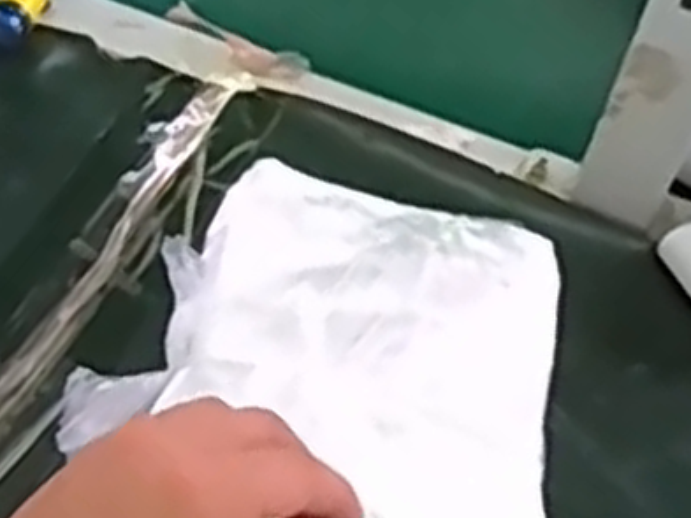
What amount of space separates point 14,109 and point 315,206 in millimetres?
202

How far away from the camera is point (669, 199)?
66.2cm

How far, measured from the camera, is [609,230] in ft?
2.10

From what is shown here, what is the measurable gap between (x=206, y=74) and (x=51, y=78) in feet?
0.28

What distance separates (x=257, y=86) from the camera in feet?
2.27

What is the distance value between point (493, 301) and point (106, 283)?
0.17m

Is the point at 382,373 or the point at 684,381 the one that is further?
the point at 684,381

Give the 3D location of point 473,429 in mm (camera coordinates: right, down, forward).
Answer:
(48, 67, 510)

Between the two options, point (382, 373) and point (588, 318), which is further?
point (588, 318)

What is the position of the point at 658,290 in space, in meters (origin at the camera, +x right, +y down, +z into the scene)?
(0.141, 0.016, 0.626)

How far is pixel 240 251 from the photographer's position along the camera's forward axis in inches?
21.10

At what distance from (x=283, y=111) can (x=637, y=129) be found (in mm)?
169

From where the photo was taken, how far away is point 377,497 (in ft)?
1.56

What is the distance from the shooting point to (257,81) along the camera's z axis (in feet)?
2.29

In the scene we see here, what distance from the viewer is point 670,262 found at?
24.57 inches

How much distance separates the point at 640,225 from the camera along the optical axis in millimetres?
645

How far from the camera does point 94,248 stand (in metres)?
0.60

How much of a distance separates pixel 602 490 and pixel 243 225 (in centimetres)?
18.5

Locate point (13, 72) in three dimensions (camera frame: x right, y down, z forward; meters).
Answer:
(-0.181, -0.103, 0.686)

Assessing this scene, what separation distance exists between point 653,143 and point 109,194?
25.2cm
